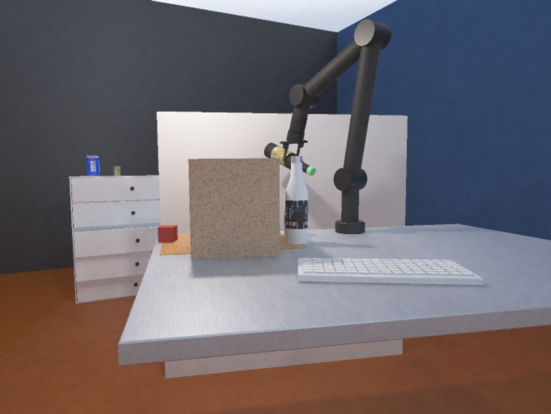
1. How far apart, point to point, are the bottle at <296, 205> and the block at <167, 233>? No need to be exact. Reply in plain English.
distance from the bottle at <296, 205> to the block at <167, 233> is roughly 36 cm
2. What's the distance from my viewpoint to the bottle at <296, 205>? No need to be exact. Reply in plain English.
The estimated depth of the bottle at <296, 205> from the camera is 103 cm.
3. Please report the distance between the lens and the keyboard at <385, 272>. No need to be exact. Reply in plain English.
The z-distance from the camera to the keyboard at <385, 272> is 68 cm.
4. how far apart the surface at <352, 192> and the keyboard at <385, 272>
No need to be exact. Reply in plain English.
The keyboard at <385, 272> lies at a distance from the surface at <352, 192> of about 56 cm.
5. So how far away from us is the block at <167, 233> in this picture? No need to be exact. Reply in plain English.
The range from the camera to the block at <167, 233> is 106 cm.
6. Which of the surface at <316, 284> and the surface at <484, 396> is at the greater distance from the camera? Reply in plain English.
When the surface at <316, 284> and the surface at <484, 396> are compared by camera distance, the farther is the surface at <484, 396>.
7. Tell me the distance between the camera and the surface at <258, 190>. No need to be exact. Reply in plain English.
The picture puts the surface at <258, 190> at a depth of 87 cm.
